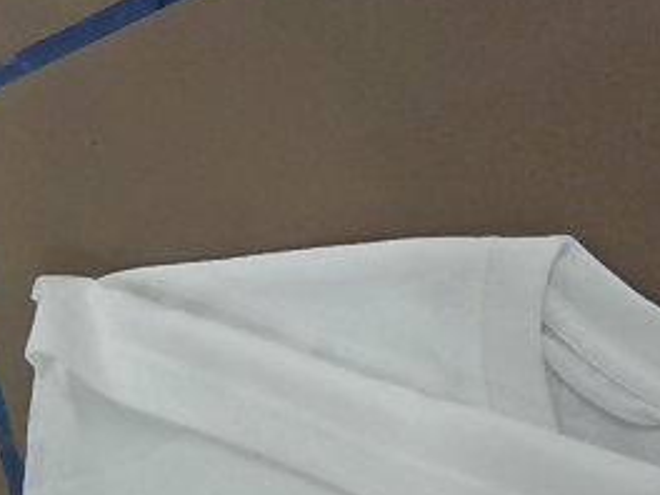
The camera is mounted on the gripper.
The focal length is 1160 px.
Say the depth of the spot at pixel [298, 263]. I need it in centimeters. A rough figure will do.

41cm

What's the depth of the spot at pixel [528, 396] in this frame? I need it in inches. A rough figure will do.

15in

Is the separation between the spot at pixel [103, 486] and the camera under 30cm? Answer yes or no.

no

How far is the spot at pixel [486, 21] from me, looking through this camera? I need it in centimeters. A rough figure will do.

39cm

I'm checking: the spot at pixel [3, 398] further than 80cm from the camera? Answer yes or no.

no

